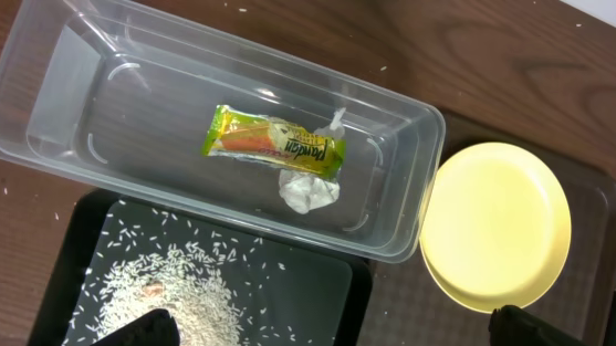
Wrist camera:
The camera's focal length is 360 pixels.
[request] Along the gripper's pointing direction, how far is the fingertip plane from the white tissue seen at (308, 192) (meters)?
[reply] roughly 0.239 meters
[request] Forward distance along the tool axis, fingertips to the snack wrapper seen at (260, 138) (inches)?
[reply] roughly 10.2 inches
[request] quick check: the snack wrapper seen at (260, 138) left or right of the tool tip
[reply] left
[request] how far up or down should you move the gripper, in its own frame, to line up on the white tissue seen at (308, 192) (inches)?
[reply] down: 2.9 inches
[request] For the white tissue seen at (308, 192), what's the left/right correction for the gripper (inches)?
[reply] left: 0.8 inches
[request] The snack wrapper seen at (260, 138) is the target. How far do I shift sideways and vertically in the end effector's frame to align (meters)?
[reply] left: 0.066 meters, down: 0.025 meters
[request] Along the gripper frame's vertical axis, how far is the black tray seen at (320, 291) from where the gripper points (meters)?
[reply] down: 0.180 meters
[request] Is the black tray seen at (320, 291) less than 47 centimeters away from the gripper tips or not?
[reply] yes
